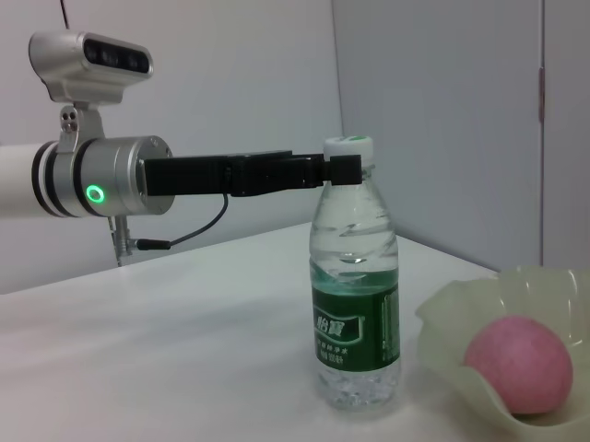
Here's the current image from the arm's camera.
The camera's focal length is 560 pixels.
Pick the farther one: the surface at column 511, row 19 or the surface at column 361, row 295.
the surface at column 511, row 19
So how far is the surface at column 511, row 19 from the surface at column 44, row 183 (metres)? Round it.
around 0.43 metres
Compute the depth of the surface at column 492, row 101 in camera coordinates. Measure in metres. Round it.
around 0.56 metres
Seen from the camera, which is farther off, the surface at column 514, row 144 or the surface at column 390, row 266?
the surface at column 514, row 144
